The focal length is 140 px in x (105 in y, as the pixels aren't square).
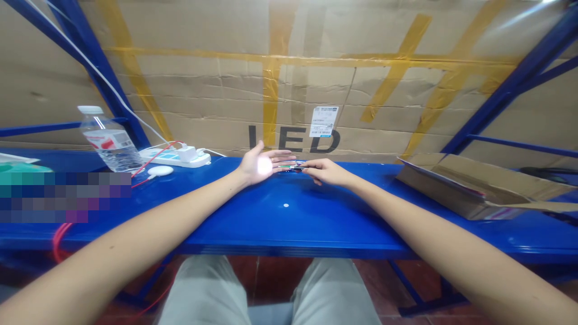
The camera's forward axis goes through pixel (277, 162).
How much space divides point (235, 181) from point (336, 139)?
0.41m

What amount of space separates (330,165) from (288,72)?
1.179 feet

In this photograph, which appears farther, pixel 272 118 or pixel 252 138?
pixel 252 138

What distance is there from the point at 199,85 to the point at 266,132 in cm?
25.8

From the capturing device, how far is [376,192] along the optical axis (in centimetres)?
27.0

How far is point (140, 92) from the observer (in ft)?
1.37

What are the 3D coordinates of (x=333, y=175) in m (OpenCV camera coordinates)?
(0.116, 0.035, 0.297)

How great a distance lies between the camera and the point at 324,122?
0.47 metres

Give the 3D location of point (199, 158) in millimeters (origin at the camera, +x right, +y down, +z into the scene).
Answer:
(-261, -18, 474)

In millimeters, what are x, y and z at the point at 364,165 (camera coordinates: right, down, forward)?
(350, 12, 574)

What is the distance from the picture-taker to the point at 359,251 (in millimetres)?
441

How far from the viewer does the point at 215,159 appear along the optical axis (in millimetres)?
533

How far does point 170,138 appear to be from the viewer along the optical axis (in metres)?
0.53

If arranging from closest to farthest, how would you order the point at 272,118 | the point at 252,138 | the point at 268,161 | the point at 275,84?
the point at 268,161, the point at 275,84, the point at 272,118, the point at 252,138

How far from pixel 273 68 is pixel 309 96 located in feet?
0.45

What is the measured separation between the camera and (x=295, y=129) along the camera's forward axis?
49.8 cm

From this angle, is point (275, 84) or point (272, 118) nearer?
point (275, 84)

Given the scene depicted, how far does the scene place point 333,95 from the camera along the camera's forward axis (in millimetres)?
422

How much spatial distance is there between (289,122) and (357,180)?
0.32m

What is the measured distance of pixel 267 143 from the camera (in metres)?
0.54

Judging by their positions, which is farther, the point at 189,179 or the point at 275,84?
the point at 189,179

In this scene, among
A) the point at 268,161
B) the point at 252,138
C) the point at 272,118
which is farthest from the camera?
the point at 252,138

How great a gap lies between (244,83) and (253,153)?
0.957ft
